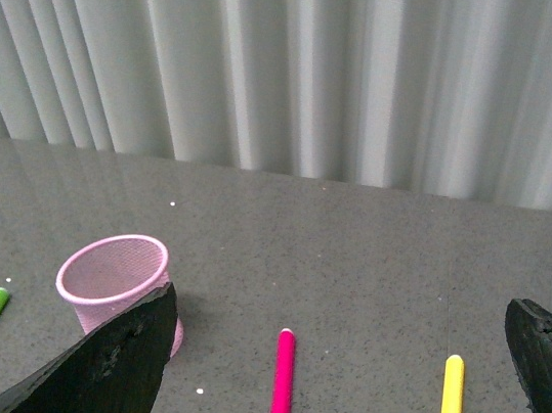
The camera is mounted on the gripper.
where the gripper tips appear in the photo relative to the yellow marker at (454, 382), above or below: above
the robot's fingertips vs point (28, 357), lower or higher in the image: higher
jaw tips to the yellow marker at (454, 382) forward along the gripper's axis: 15.3 centimeters
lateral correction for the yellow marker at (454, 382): right
